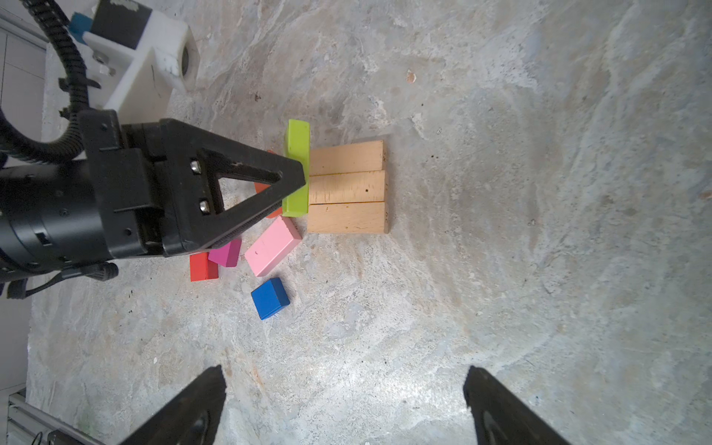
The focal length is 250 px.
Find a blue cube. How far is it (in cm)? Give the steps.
Location: (270, 297)
Endpoints: (254, 304), (285, 291)
Size in the image = √((285 - 254)² + (304 - 291)²) = 34 px
Real size ≈ 3.4 cm
Depth = focal length · real size / size in the image = 250 · 3.4 / 34 = 25.0 cm
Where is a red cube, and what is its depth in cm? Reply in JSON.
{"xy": [202, 268], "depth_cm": 29.0}
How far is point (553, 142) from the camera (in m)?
0.18
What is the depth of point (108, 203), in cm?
11.2
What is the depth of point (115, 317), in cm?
38.6
